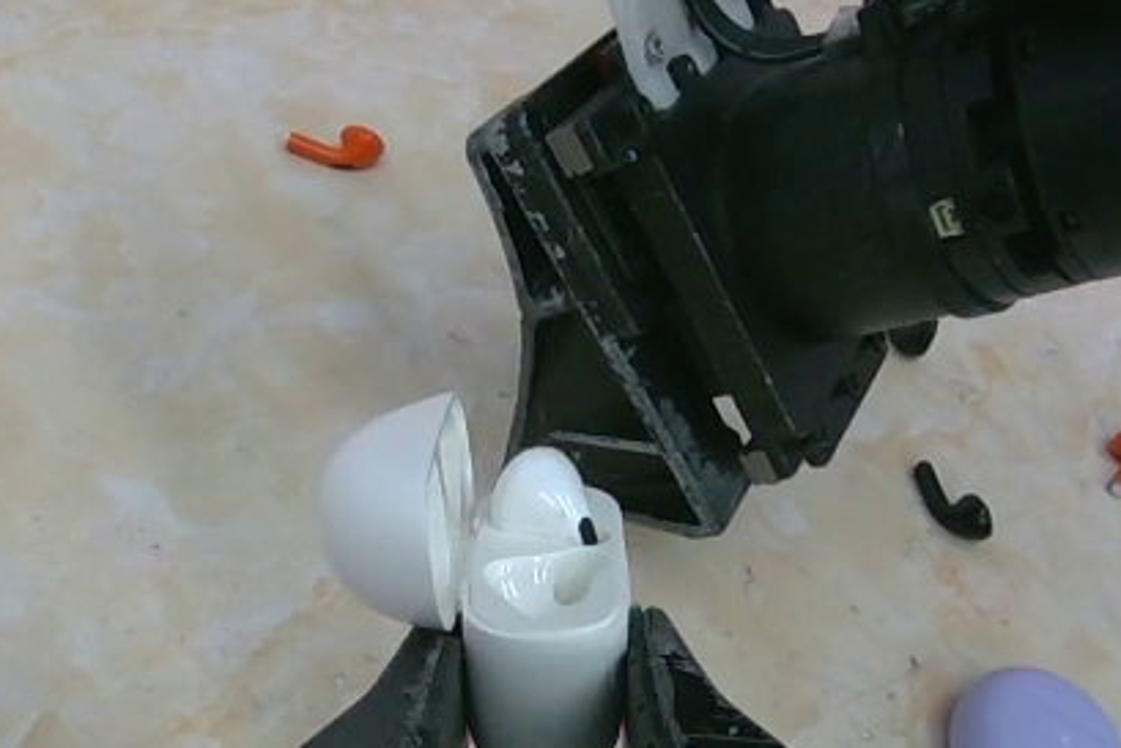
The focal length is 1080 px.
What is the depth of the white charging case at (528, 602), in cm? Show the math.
True size ≈ 4.6 cm
Edges: (379, 418), (618, 714)
Size in the image = sqrt((618 - 379)^2 + (714 - 418)^2) = 380 px
Distance = focal length * true size / size in the image = 1080 * 4.6 / 380 = 13.1 cm
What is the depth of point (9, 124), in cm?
33.6
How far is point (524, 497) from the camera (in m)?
0.137
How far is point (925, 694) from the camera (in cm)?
30.4
